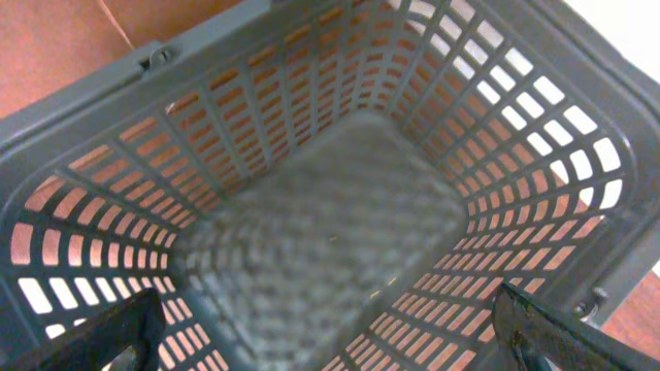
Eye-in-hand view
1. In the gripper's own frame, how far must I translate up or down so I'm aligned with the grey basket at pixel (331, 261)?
Move 8 inches down.
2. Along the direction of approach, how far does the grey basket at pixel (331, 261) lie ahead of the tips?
Around 11 inches forward.
